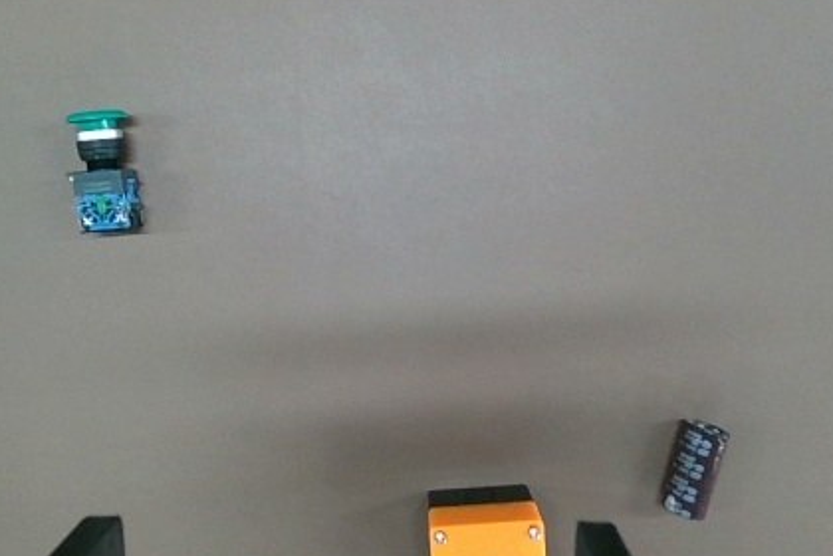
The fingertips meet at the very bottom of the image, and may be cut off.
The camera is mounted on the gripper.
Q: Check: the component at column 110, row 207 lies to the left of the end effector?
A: yes
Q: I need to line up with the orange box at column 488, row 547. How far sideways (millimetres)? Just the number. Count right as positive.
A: +65
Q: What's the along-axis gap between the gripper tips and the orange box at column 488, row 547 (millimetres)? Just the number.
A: 302
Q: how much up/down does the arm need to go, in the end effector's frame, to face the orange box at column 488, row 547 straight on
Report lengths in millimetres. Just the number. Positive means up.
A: -156
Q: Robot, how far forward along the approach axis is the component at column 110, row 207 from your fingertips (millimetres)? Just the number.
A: 343
